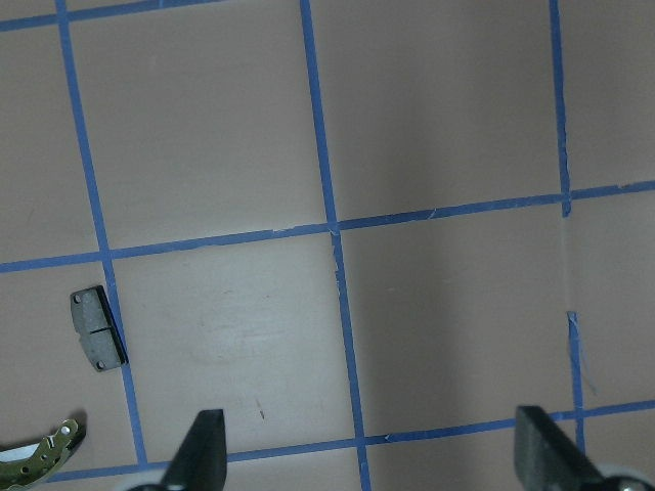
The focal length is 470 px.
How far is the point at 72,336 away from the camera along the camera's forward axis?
1.657ft

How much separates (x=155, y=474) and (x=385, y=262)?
1.133 feet

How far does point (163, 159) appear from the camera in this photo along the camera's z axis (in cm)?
48.4

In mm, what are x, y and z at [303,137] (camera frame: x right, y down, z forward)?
(-27, -112, 482)

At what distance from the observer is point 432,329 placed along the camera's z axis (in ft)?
1.66

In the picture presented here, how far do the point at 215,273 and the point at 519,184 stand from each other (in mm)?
329

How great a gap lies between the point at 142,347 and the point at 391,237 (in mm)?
289

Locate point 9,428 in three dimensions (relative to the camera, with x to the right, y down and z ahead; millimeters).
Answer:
(-351, 198, 517)

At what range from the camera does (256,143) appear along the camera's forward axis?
483 mm

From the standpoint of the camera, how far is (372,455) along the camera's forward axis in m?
0.52

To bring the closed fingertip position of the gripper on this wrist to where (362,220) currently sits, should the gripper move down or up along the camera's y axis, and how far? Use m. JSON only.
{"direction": "up", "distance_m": 0.086}

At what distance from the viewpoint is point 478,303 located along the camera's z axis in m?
0.50

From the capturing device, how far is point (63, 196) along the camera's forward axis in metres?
0.49

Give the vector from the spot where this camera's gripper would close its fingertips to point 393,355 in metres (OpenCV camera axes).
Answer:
(0.056, 0.059, 0.350)

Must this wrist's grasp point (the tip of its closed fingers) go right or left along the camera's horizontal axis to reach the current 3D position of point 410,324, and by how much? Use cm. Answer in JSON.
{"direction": "right", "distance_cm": 7.4}

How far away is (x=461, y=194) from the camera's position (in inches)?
19.28

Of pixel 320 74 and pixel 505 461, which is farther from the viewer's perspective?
pixel 505 461

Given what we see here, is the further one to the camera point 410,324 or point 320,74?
point 410,324

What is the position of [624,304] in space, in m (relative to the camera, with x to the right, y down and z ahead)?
(0.314, 0.061, 0.505)

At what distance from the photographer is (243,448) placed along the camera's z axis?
52.2 centimetres

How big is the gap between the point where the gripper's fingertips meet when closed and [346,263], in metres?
0.34

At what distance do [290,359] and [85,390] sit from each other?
224 millimetres

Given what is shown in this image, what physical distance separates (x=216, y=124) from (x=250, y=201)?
0.275 ft

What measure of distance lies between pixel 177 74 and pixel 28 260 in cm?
24.9
